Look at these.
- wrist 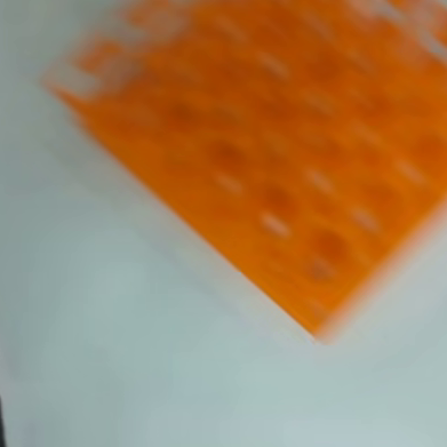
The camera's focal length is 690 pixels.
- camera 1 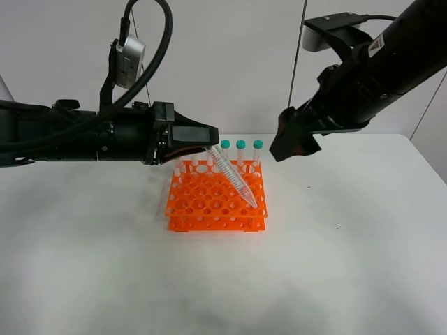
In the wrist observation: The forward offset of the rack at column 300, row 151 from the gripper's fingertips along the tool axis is 0.24 m.
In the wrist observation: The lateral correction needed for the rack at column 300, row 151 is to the right.
